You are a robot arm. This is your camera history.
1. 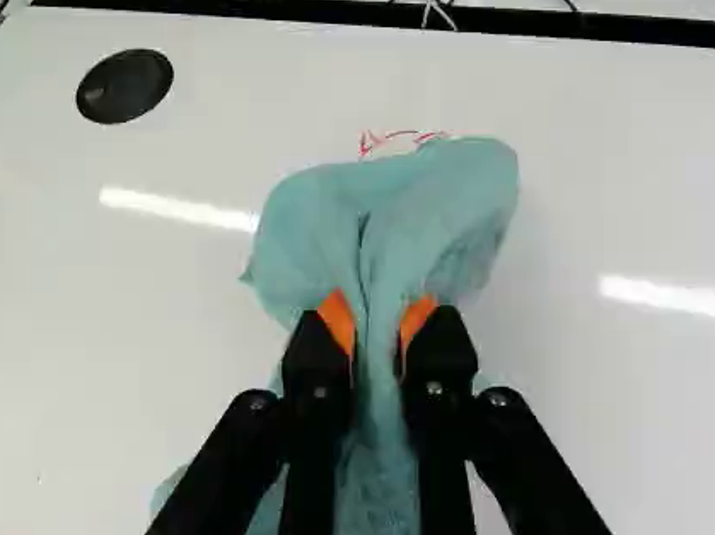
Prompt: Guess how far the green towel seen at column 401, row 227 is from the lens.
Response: 5.6 inches

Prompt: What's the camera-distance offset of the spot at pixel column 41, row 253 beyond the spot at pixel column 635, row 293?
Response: 2.5 inches

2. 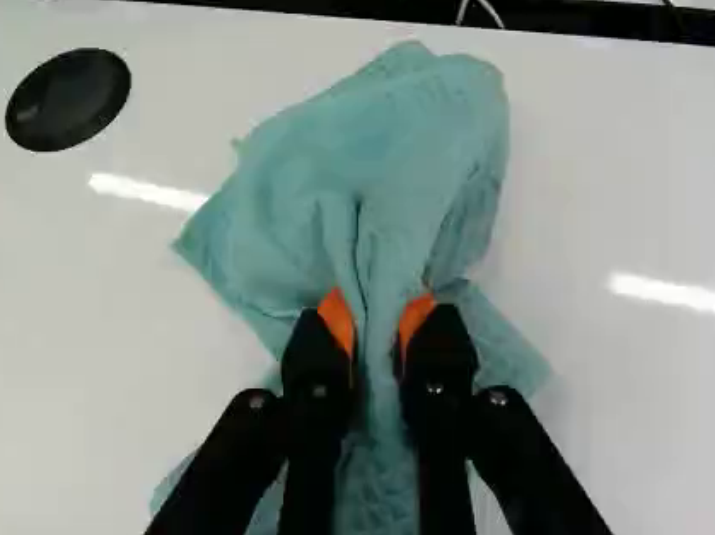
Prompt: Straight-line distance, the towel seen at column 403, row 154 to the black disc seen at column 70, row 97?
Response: 10.2 inches

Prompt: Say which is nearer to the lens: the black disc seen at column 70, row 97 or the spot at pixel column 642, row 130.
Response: The spot at pixel column 642, row 130

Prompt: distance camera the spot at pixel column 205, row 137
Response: 10.1 inches

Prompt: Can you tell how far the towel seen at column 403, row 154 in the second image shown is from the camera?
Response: 6.3 inches

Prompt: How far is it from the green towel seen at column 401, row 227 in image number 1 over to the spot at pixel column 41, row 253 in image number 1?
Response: 12.1 inches

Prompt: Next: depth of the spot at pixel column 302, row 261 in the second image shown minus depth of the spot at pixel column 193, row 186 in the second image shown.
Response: -3.4 inches

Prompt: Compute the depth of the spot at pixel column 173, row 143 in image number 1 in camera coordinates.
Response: 13.2 inches

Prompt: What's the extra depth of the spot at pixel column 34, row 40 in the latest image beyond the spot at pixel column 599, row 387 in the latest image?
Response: 4.6 inches

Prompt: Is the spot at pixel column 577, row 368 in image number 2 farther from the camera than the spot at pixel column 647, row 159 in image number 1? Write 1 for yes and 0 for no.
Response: 0

